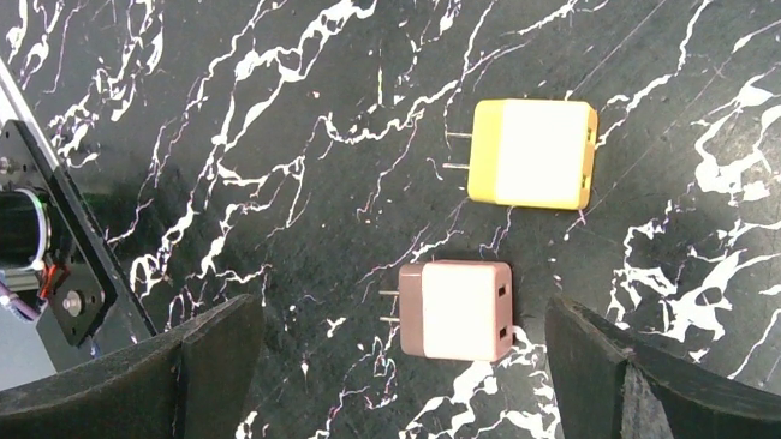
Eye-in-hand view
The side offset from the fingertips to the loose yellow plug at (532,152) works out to 1.9 inches right.
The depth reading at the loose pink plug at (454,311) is 8.6 inches.
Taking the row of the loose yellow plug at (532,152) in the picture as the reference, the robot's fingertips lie below it.
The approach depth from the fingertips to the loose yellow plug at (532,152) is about 2.8 inches.
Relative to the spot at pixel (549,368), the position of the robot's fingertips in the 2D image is higher.
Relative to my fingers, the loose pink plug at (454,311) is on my right.
